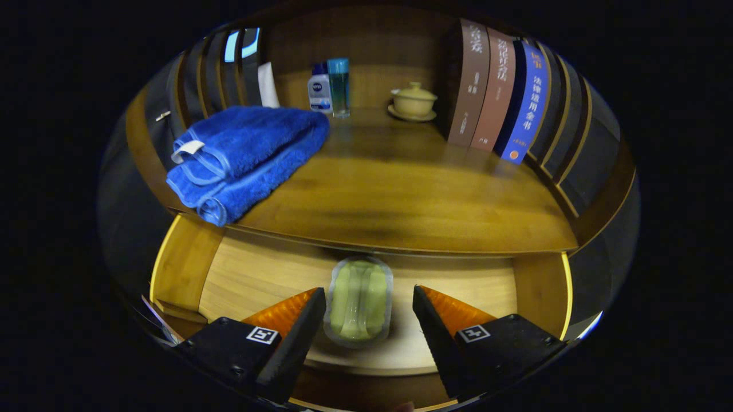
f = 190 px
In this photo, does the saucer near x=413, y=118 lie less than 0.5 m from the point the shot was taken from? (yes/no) Yes.
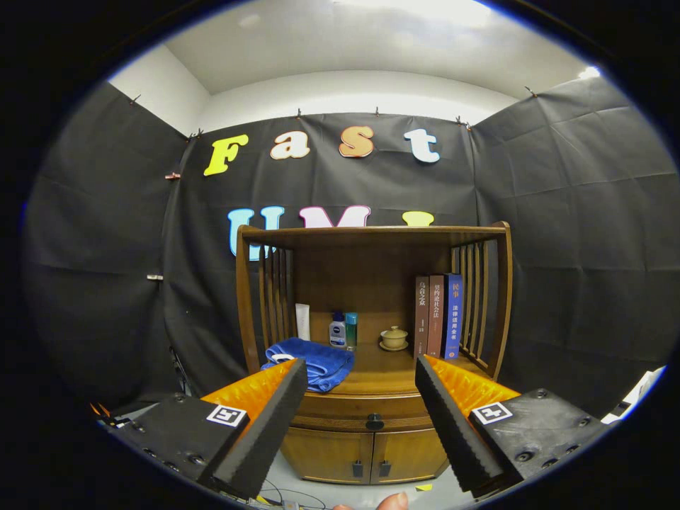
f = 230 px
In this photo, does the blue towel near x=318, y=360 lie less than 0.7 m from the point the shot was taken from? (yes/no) Yes.
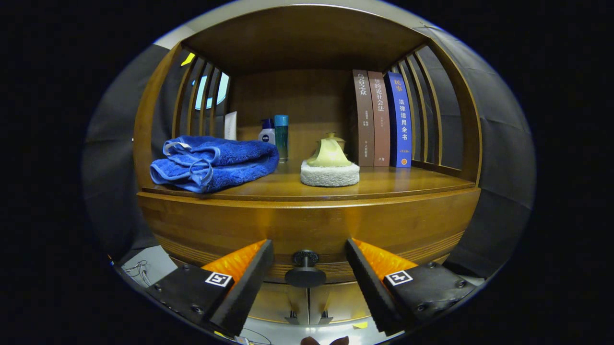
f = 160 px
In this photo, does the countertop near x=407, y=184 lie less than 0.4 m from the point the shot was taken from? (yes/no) Yes.
